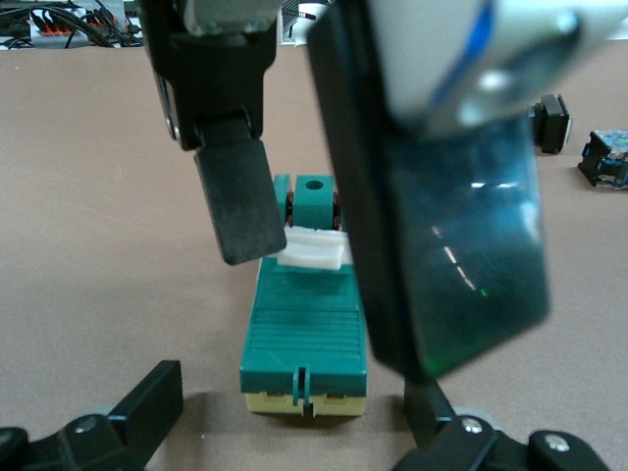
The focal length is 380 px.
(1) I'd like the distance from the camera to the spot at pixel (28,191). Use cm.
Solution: Around 27.6 cm.
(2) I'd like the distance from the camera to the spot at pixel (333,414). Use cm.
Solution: Around 14.2 cm.
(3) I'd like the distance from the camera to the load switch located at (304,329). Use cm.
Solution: Around 14.0 cm.
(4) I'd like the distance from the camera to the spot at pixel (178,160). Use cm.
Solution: Around 31.2 cm.
